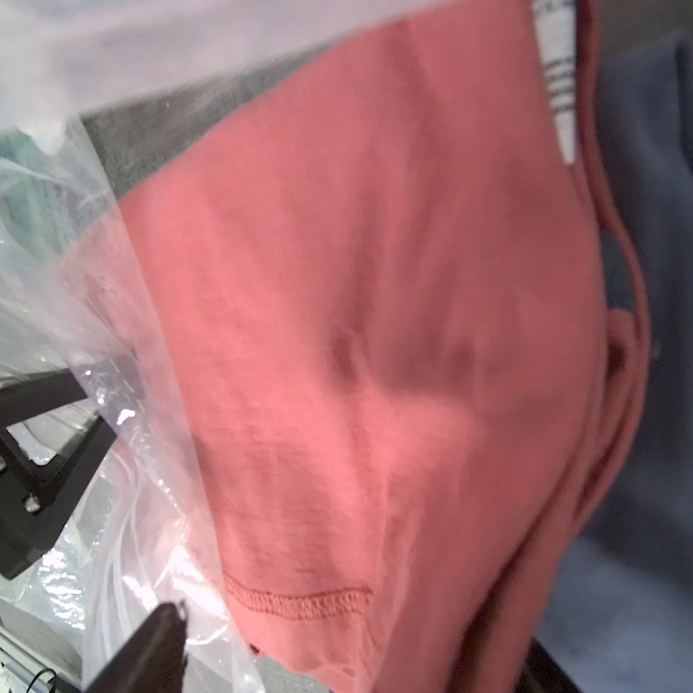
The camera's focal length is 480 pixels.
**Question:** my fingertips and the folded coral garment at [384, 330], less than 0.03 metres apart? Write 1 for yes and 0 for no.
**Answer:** 0

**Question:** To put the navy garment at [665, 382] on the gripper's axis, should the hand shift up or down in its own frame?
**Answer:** up

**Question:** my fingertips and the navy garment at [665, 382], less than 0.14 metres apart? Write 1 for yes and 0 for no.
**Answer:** 1

